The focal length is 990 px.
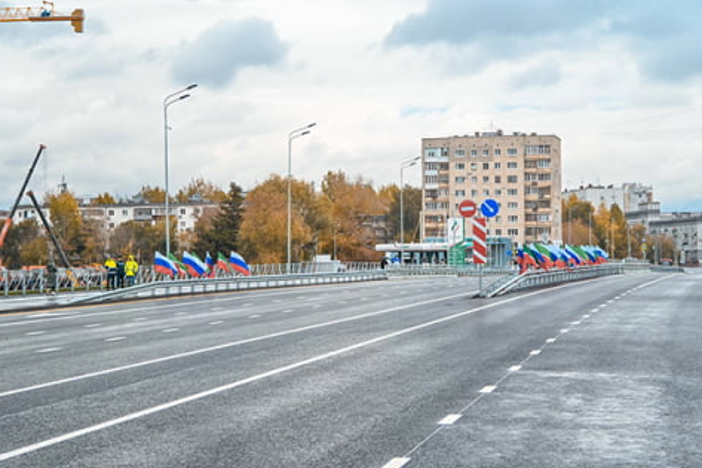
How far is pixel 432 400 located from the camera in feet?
36.5

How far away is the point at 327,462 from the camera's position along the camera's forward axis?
774cm

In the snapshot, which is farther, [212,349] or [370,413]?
[212,349]

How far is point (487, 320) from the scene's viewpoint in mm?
24903

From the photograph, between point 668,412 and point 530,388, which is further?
point 530,388

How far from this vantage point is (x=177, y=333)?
70.8 ft

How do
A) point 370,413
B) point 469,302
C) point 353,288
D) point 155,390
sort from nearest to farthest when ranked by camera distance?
point 370,413 < point 155,390 < point 469,302 < point 353,288

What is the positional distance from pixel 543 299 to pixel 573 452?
93.7ft

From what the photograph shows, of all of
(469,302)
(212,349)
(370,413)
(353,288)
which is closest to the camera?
(370,413)

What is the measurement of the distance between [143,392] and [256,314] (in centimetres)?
1713

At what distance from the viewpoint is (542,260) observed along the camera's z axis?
55046 millimetres

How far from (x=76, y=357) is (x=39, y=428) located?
287 inches

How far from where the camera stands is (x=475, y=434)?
898 cm

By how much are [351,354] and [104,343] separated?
546cm

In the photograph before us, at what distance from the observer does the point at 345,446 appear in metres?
8.41

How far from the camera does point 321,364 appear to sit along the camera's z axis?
14915 millimetres

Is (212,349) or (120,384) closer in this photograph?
(120,384)

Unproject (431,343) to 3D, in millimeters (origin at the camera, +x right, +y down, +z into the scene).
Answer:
(1491, 2044, 18308)

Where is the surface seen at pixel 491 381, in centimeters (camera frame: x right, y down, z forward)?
(185, 192, 1288)

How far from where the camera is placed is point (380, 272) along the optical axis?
71.8m

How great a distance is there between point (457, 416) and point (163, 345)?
32.0 feet

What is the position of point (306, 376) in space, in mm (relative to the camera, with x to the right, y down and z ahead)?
(-607, 1944, 13432)

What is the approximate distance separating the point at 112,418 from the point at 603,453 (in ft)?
15.9
